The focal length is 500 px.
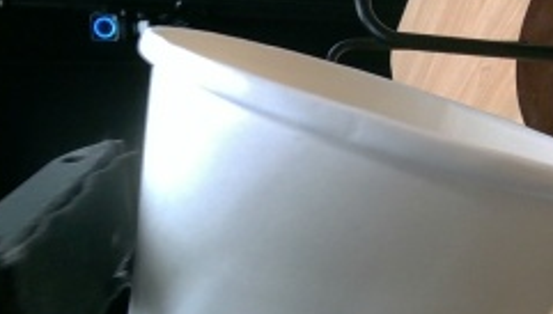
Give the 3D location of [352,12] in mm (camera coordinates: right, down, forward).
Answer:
(228, -432, 1464)

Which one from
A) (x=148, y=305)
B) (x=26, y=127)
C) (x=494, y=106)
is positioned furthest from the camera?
(x=26, y=127)

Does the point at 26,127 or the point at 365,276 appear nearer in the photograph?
the point at 365,276

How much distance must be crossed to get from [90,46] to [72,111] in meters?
0.191

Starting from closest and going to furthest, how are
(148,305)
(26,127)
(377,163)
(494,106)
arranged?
(377,163) → (148,305) → (494,106) → (26,127)

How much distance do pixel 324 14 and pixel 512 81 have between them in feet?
3.990

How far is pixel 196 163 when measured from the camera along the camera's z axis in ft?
0.207

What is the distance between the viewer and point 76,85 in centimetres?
143.8

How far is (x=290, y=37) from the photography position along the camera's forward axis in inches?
58.45

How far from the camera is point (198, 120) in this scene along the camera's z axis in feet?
0.199

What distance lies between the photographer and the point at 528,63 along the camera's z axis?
0.274 metres

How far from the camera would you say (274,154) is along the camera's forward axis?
5.6cm

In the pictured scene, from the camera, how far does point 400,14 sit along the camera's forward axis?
58.07 inches

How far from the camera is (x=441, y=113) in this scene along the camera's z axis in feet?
0.387

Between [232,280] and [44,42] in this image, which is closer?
[232,280]

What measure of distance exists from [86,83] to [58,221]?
147.9cm

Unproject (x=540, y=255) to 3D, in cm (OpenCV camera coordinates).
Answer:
(3.2, 1.2, 5.9)

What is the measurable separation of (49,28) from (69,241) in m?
1.554

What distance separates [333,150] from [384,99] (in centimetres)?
7.9

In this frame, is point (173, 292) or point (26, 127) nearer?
point (173, 292)

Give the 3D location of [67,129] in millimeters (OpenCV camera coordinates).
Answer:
(-582, -78, 1427)

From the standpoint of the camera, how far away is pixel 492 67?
13.51 inches

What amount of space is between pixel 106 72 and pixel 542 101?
4.451 ft
